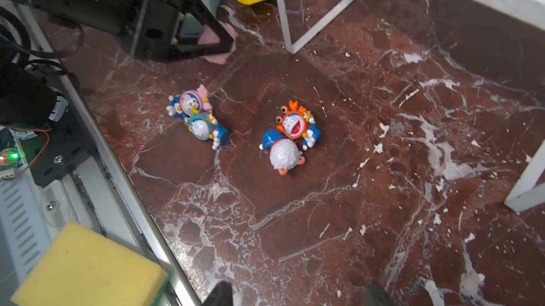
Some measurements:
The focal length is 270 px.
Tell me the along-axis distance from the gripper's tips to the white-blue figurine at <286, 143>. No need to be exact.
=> That'd be 7 inches.
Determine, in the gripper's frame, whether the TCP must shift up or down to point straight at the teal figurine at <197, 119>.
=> It's down in the gripper's frame.
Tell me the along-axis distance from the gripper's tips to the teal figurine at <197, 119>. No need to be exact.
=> That'd be 9 inches.
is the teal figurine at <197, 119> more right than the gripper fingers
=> Nope
